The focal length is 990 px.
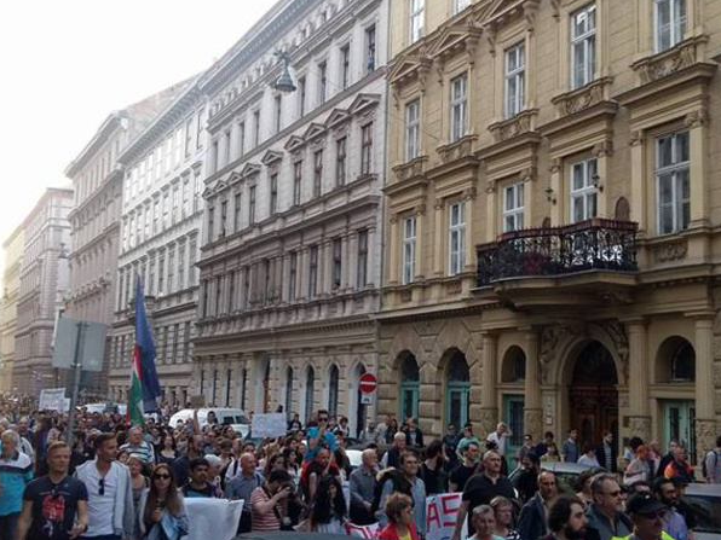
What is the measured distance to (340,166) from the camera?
3754cm

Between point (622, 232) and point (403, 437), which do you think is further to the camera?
point (622, 232)

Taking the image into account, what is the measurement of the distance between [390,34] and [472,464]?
907 inches

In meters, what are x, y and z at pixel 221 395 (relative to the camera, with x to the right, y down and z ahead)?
(-6.59, 5.99, 47.65)

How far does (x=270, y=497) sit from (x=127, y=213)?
6235 centimetres

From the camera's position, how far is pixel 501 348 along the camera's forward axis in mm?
26467

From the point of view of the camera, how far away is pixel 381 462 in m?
18.1

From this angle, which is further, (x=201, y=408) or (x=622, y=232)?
(x=201, y=408)

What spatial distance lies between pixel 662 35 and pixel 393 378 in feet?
47.7

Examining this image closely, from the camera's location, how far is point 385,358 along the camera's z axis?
32430 mm

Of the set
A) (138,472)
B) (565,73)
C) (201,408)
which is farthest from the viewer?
(201,408)

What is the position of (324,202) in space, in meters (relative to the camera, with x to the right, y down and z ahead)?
(-1.37, -2.62, 38.39)

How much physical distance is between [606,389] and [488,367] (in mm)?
4326

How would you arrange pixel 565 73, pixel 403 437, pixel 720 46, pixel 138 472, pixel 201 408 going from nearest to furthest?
pixel 138 472
pixel 403 437
pixel 720 46
pixel 565 73
pixel 201 408

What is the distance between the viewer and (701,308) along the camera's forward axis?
19.8 meters

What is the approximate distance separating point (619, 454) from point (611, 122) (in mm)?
7583

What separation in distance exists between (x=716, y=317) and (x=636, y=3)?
24.7 ft

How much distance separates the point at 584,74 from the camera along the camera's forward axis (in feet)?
79.1

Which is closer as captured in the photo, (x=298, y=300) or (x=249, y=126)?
(x=298, y=300)

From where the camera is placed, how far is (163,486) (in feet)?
33.0

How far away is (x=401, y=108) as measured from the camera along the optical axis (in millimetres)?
33012

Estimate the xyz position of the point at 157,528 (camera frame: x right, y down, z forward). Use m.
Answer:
(-2.00, 2.56, 9.93)

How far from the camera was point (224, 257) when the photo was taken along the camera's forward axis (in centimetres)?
4927
